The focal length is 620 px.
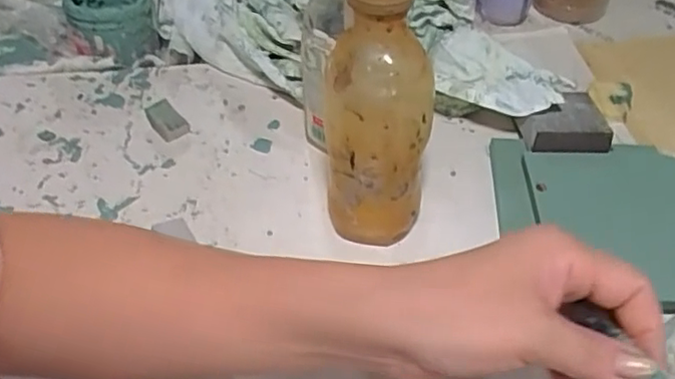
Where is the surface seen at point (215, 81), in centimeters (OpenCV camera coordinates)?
(-12.1, -10.8, 62.9)

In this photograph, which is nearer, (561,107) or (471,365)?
(471,365)

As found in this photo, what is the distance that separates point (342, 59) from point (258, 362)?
7.96 inches

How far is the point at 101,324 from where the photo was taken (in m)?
0.306

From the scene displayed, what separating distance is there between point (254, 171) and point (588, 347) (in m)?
0.355

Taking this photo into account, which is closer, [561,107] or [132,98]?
[561,107]

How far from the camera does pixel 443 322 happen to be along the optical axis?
252 mm

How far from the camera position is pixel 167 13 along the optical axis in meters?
0.680

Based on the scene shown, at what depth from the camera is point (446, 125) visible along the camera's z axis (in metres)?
0.592

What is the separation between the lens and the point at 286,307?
0.278 metres

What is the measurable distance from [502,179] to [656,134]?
0.158 meters

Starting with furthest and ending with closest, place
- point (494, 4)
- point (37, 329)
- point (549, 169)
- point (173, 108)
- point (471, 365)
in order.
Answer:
point (494, 4) > point (173, 108) > point (549, 169) > point (37, 329) > point (471, 365)

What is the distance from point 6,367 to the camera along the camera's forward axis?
323 mm

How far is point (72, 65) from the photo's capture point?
2.037 feet

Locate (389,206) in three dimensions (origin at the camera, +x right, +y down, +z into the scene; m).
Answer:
(0.039, 0.012, 0.451)

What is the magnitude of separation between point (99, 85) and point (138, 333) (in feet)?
1.243

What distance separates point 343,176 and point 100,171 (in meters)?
0.231

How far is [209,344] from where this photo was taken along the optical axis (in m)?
0.297

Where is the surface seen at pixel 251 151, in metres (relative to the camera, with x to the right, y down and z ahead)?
(-0.076, -0.034, 0.561)

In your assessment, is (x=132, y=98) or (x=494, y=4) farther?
(x=494, y=4)

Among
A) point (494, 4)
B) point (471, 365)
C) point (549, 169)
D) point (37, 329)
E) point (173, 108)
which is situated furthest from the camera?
point (494, 4)

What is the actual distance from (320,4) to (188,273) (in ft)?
1.122

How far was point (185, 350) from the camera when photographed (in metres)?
0.301
